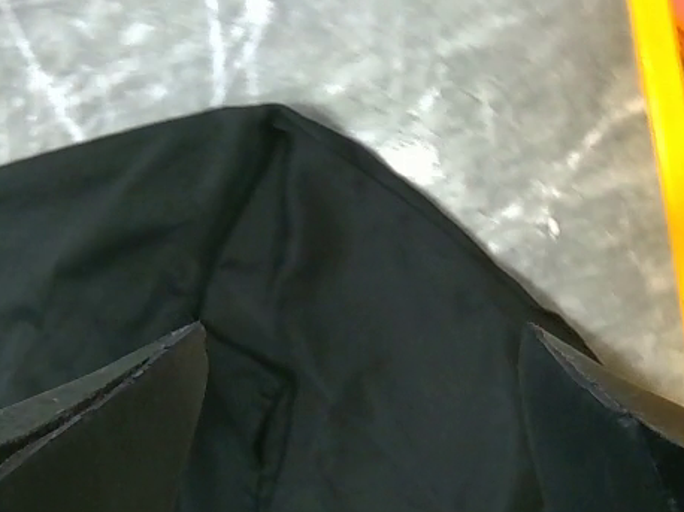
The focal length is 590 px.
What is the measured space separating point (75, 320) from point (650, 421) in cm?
37.0

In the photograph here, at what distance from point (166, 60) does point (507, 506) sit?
299mm

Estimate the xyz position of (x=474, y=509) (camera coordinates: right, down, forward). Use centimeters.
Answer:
(6.9, 13.3, 30.0)

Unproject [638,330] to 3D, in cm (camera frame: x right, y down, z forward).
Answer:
(13.5, 3.4, 25.7)

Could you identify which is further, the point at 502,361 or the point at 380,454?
the point at 380,454

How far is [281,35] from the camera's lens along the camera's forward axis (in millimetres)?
302

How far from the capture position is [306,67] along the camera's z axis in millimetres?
300

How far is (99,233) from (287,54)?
0.526 ft

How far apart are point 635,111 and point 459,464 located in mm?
191

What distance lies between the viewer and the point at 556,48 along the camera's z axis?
254 millimetres

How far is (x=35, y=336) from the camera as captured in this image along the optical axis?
40.0cm

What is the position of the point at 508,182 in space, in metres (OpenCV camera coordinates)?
(0.078, -0.034, 0.270)

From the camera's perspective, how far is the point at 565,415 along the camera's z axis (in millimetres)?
106

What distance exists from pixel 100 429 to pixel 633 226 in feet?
0.765

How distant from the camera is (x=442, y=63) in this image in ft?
0.898

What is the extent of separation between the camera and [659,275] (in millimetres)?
251

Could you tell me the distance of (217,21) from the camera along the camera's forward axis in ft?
1.034

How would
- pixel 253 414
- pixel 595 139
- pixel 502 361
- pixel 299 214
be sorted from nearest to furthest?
pixel 595 139, pixel 502 361, pixel 299 214, pixel 253 414

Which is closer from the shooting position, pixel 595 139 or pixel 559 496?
pixel 559 496

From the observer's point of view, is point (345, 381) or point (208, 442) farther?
point (208, 442)

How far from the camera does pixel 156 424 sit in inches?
4.65

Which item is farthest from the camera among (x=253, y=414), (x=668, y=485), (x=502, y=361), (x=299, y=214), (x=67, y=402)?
(x=253, y=414)

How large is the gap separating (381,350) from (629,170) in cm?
14.8
